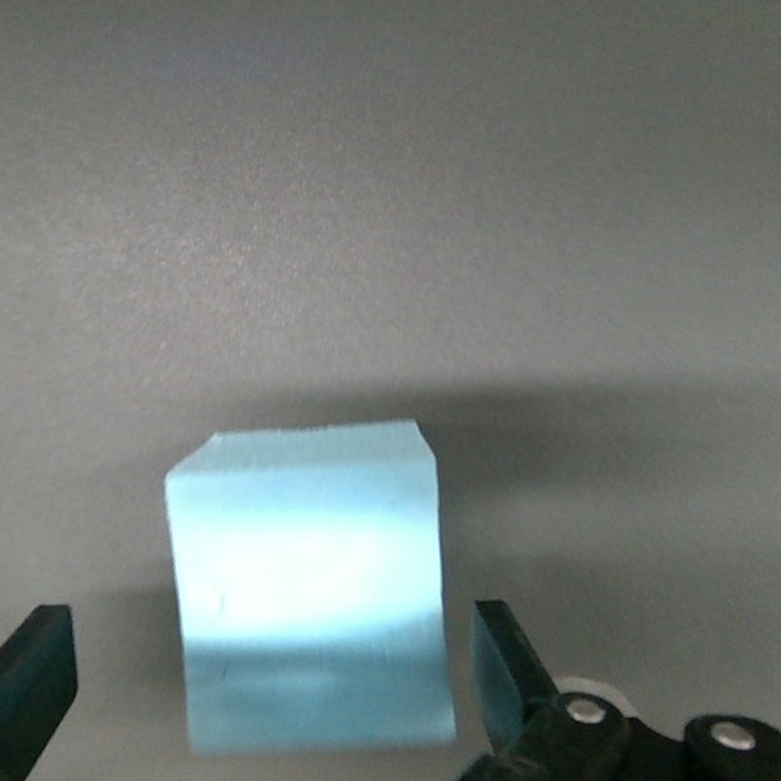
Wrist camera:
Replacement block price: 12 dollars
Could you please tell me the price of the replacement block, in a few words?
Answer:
12 dollars
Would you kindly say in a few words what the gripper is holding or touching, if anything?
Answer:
Nothing at the moment
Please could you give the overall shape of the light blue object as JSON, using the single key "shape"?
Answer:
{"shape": "cube-like block"}
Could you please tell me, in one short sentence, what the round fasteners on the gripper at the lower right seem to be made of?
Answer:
They seem to be made of shiny, silvery metal.
left/right + up/down from the gripper's centerline to the blue block located at (310, 588)
Measure in centimeters. Return JSON. Positive means left and down.
Answer:
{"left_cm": -0.9, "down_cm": -2.5}
